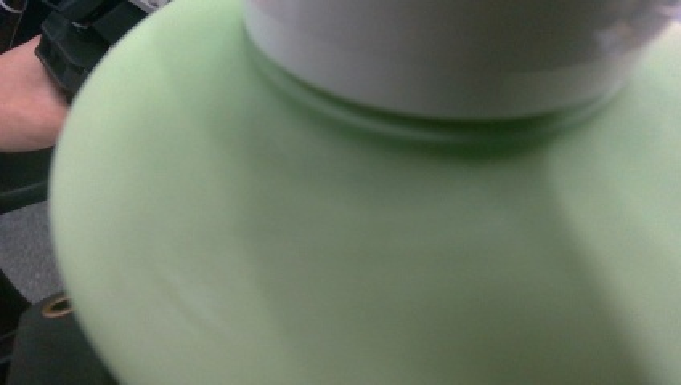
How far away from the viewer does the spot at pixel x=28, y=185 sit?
I'd estimate 26.7 centimeters.
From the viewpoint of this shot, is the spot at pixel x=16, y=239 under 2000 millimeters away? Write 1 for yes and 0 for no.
1
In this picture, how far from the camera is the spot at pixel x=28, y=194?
Its depth is about 26.8 centimeters.
